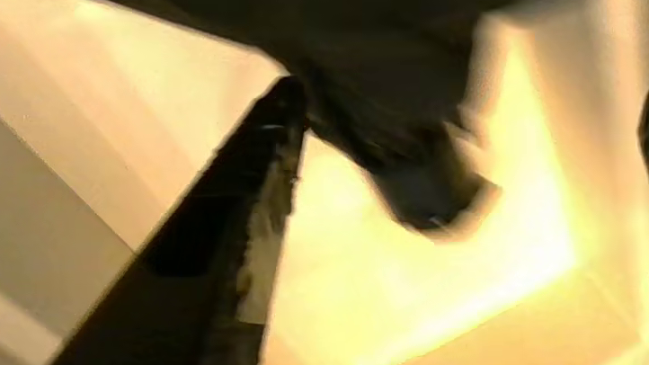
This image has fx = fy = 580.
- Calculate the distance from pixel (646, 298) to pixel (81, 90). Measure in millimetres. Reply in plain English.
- I'd say 258 mm.
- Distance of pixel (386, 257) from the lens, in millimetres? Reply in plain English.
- 288 mm, roughly.
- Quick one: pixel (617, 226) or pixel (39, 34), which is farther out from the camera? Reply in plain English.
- The more distant is pixel (617, 226).
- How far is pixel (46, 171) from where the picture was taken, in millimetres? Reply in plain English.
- 221 mm or so.
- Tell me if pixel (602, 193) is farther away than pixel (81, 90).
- Yes
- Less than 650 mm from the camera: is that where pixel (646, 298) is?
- Yes
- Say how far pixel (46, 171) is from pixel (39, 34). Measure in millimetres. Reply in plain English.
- Straight line: 51 mm.
